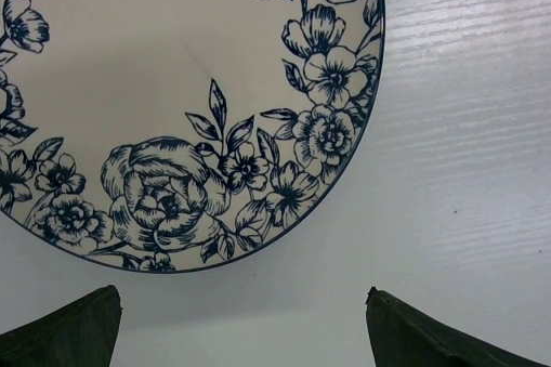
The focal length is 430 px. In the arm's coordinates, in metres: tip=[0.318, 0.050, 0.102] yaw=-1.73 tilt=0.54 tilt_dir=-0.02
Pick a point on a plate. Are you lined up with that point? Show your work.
Plate: at (161, 116)
Spot straight below the gripper: (260, 234)
Error right in the image ≈ -0.050 m
Error up in the image ≈ 0.059 m
Image right, in the arm's axes = (cos(yaw), sin(yaw)) = (cos(-1.73), sin(-1.73)) = (-0.159, -0.987)
Image up, in the arm's axes = (-sin(yaw), cos(yaw)) = (0.987, -0.159)
Move = error right × image right + error up × image up = -0.050 × (-0.159, -0.987) + 0.059 × (0.987, -0.159) = (0.066, 0.040) m
Target = tip + move = (0.318, 0.050) + (0.066, 0.040) = (0.384, 0.090) m
Length of the move = √(0.066² + 0.040²) = 0.077 m
Lined up (within 0.02 m)? 0.077 ≥ 0.02, so no
